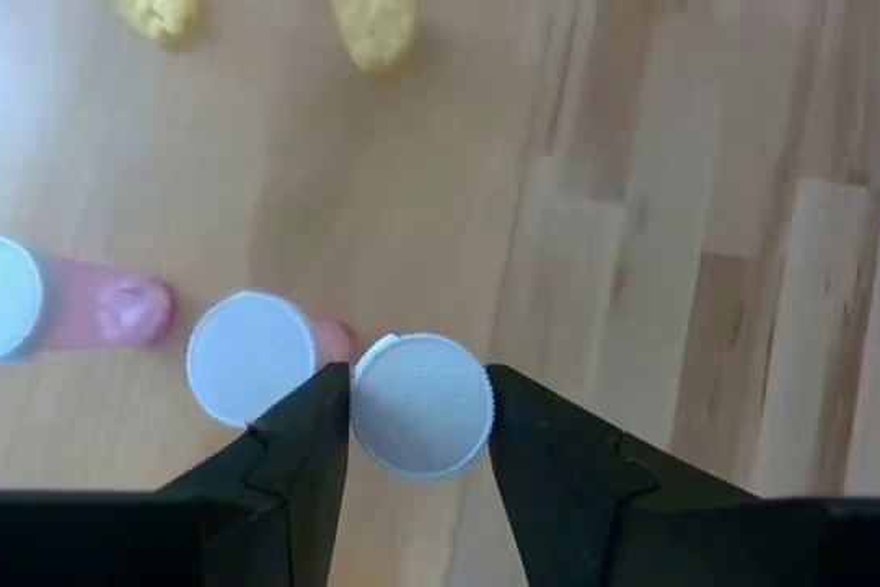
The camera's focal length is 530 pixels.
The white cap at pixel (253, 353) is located 3.6 centimetres from the end effector's fingertips.
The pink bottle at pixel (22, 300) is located 8.7 centimetres from the end effector's fingertips.
